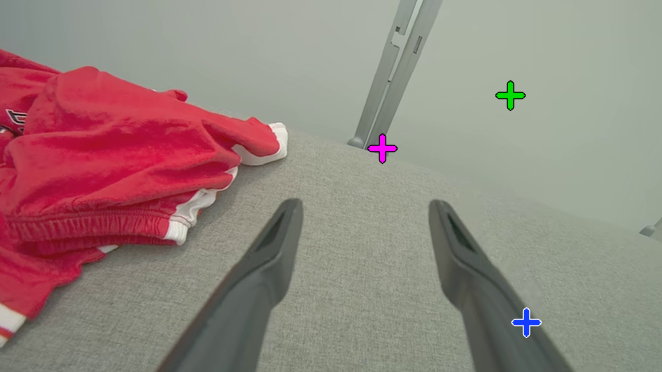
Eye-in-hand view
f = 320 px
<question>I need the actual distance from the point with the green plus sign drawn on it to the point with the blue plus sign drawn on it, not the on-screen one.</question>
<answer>The distance is about 783 millimetres.</answer>
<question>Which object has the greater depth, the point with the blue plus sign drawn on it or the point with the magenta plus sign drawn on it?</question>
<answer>The more distant is the point with the magenta plus sign drawn on it.</answer>
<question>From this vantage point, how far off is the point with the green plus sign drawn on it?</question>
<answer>Around 704 millimetres.</answer>
